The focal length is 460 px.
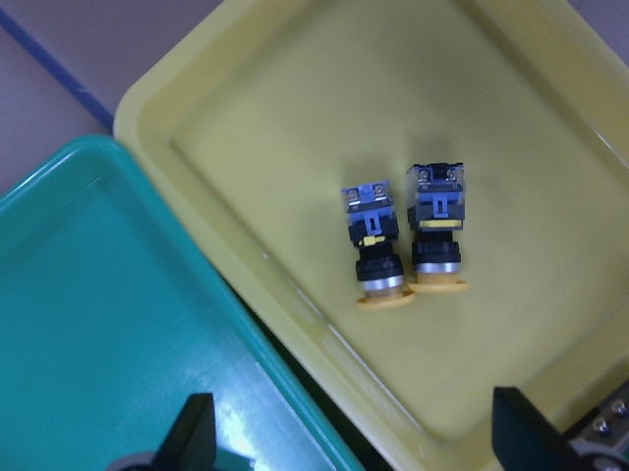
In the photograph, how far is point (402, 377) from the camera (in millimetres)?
298

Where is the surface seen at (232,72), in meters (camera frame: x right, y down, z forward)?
(-0.055, -0.108, 0.301)

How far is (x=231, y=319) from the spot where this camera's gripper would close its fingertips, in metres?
0.130

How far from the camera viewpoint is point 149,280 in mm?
302

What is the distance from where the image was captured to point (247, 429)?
30.1 centimetres

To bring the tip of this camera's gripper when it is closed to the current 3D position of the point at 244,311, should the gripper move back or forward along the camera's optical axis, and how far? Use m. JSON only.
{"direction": "forward", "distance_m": 0.114}

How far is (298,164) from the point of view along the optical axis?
30.0 cm

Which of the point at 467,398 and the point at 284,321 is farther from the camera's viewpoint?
the point at 467,398

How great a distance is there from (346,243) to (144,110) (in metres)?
0.149

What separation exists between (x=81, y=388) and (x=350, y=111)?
258 mm

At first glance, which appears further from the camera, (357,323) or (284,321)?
(357,323)

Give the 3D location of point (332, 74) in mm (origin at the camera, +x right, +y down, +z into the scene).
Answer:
(11, -106, 298)

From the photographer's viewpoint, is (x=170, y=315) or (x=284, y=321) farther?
(x=170, y=315)

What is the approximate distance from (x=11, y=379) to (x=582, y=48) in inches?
16.67

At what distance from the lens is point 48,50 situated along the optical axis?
30.7 centimetres

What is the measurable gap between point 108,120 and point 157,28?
0.069 m

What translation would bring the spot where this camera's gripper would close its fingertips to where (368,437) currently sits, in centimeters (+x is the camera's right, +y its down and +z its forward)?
(1.9, 6.2, 11.1)

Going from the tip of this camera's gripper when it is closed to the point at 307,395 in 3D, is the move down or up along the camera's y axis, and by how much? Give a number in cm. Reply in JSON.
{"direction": "down", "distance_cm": 3.8}

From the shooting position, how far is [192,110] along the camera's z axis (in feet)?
0.991

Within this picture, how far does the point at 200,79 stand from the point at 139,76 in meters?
0.045

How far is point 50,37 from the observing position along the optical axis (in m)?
0.307

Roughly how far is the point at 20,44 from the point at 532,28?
33.8 centimetres

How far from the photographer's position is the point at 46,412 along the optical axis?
12.12 inches

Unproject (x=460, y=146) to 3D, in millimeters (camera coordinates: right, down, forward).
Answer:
(93, -57, 295)

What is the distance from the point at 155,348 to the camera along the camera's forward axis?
303 mm
